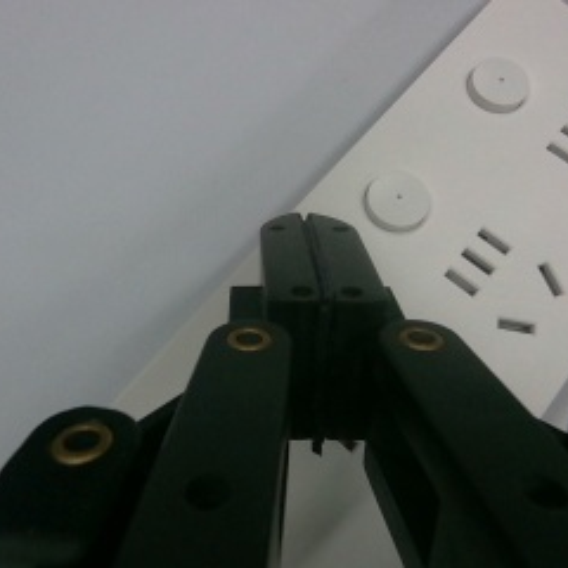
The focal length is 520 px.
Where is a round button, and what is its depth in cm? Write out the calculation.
Location: (498, 81)
Edges: (478, 65), (518, 105)
Size in the image = √((518 - 478)² + (105 - 65)²) = 57 px
Actual size ≈ 1.4 cm
Depth = focal length · actual size / size in the image = 520 · 1.4 / 57 = 12.8 cm
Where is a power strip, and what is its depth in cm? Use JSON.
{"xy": [512, 188], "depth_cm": 12.0}
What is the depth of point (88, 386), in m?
0.136
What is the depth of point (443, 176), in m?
0.121
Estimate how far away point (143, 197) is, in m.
0.154
